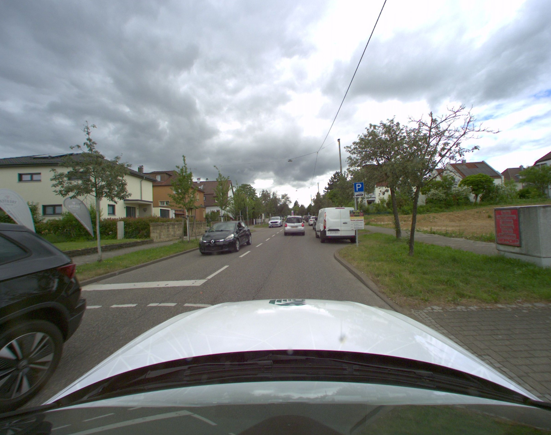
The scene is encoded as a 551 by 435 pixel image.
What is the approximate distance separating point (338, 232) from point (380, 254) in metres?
4.19

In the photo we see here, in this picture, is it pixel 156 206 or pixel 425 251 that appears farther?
pixel 156 206

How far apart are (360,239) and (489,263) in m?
7.82

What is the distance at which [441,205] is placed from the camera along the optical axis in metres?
40.7

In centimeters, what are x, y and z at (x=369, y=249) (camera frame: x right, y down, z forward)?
(371, 126, 863)

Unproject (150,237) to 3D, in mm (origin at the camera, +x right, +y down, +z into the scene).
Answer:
(-8802, 1367, 16097)

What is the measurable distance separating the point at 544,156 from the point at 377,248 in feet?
247

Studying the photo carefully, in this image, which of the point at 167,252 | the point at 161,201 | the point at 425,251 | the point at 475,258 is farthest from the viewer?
the point at 161,201

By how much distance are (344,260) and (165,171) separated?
39147 millimetres

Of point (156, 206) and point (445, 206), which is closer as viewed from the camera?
point (156, 206)

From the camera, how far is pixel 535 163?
5213 centimetres

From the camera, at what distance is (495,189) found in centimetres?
4154

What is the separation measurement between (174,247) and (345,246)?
906 cm

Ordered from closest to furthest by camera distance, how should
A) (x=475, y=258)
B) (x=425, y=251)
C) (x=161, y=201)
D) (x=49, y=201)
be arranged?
1. (x=475, y=258)
2. (x=425, y=251)
3. (x=49, y=201)
4. (x=161, y=201)

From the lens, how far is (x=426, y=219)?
27.5 meters

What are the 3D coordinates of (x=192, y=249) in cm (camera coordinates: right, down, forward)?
(-427, 164, 1167)

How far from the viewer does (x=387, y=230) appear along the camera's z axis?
1655 cm

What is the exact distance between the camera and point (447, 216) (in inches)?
1047

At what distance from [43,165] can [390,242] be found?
91.2 ft

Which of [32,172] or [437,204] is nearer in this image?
[32,172]

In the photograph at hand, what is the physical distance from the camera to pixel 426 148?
630 cm

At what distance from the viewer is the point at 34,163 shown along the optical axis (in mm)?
20080

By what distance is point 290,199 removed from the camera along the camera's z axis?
236ft
